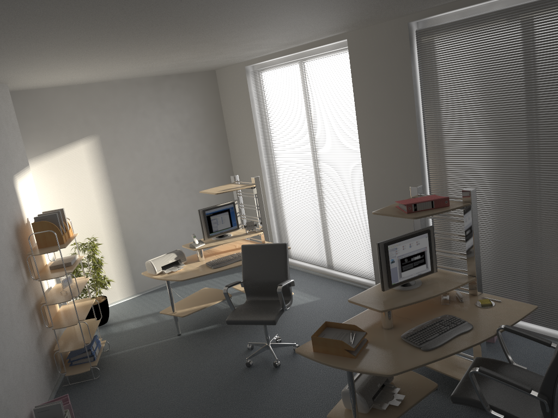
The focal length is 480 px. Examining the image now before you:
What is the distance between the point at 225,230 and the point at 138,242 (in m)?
1.72

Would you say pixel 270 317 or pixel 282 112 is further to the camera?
pixel 282 112

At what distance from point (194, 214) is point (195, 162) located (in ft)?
2.59

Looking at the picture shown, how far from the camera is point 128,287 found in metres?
6.86

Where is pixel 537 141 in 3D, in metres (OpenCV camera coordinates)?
(2.12, -0.55, 3.96)

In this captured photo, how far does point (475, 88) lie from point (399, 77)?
30.9 inches

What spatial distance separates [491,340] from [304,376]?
1720mm

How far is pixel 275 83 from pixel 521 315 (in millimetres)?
4469

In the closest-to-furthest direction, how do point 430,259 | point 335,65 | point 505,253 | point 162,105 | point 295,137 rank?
point 430,259, point 505,253, point 335,65, point 295,137, point 162,105

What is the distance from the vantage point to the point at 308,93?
597cm

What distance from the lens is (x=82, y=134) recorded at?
6.30m

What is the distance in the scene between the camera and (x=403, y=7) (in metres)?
3.97

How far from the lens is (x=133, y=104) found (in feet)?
21.9

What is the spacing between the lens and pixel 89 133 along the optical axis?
6356mm

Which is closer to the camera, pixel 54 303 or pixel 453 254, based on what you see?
pixel 54 303

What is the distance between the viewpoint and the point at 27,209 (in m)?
4.93

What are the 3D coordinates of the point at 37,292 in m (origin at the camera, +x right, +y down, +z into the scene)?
(-2.38, 0.82, 4.78)

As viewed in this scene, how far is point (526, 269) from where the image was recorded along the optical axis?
14.2 feet

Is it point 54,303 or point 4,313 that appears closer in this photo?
point 4,313

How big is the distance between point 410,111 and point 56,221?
363cm

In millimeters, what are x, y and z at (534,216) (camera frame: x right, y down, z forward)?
(2191, 63, 4139)

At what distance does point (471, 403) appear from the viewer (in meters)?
2.84

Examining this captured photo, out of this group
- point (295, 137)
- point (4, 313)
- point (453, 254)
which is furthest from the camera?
point (295, 137)
